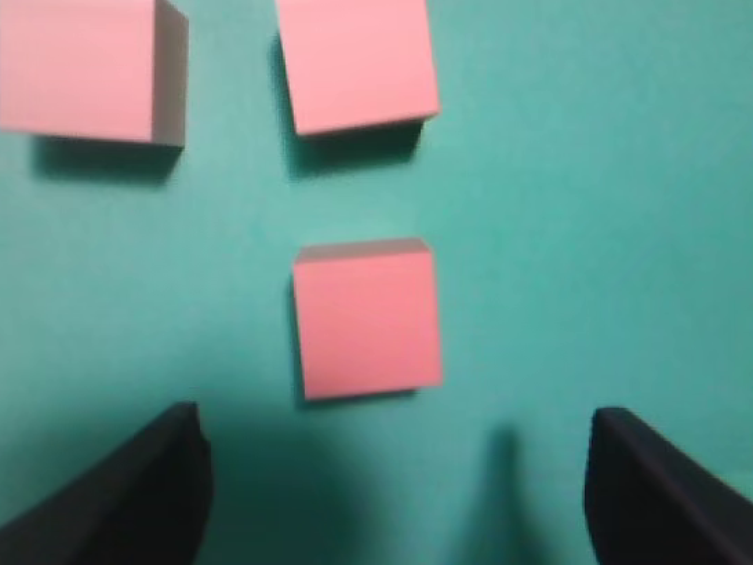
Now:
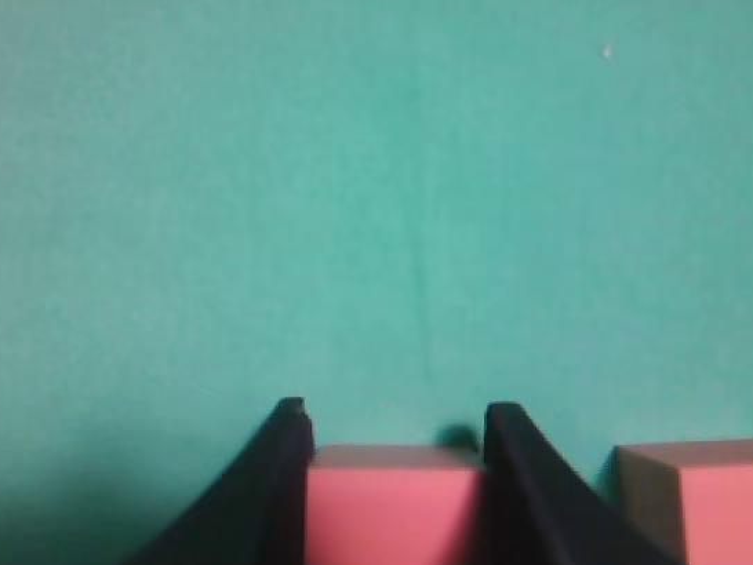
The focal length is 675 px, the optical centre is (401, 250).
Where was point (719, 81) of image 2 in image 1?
out of view
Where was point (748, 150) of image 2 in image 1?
out of view
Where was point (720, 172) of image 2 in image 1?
out of view
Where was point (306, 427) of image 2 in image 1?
on the gripper
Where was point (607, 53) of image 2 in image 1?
out of view
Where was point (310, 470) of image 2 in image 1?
on the gripper
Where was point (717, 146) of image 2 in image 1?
out of view
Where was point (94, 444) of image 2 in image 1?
out of view
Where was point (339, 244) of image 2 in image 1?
out of view
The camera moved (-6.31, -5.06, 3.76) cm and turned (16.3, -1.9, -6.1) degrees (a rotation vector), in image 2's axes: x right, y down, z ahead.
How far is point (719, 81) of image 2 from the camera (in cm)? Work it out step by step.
Same point in image 1: out of view, so can't triangulate
Depth ≈ 14.8 cm
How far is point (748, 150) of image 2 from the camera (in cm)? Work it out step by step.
Same point in image 1: out of view, so can't triangulate
Depth ≈ 14.7 cm
